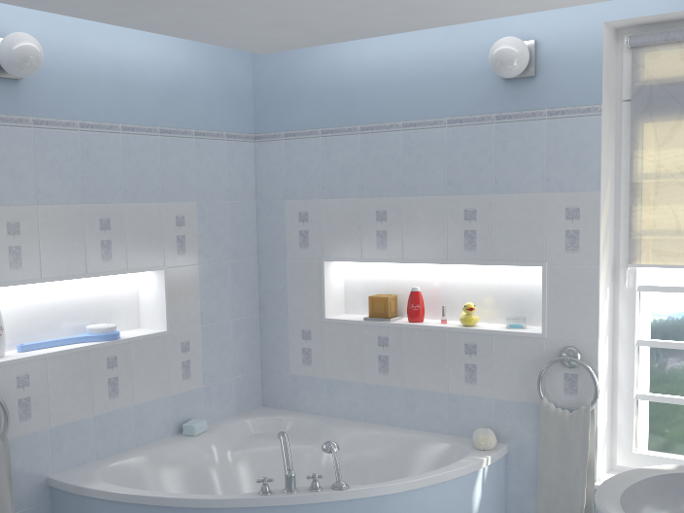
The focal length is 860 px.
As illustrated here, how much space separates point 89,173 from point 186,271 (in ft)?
2.60

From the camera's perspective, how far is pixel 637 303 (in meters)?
4.04

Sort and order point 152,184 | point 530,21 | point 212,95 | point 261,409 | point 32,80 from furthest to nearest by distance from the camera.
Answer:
point 261,409 > point 212,95 > point 152,184 > point 530,21 > point 32,80

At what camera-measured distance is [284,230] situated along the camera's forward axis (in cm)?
490

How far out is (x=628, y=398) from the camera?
4.08 meters

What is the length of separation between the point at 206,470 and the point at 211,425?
387 millimetres

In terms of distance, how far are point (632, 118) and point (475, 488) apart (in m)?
1.83

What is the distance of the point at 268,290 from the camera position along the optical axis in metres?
4.99

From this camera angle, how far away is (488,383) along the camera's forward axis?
4.26m

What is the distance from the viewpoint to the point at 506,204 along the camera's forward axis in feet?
13.6

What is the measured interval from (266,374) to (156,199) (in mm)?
1305

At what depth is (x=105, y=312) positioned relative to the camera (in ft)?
14.1

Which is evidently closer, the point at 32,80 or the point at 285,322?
the point at 32,80

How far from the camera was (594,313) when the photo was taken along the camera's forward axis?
3.95 metres

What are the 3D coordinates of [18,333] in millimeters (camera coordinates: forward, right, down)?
(3888, -1483, 354)

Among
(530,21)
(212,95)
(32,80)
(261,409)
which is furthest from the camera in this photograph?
(261,409)

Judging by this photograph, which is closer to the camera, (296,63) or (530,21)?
(530,21)

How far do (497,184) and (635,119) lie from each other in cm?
67

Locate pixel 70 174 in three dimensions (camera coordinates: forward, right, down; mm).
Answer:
(3894, -1235, -373)

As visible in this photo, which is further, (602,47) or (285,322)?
(285,322)

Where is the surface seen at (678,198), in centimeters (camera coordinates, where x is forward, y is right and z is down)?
(389, 149, -25)

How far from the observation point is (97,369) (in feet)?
13.2

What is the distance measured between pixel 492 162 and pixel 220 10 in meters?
1.52
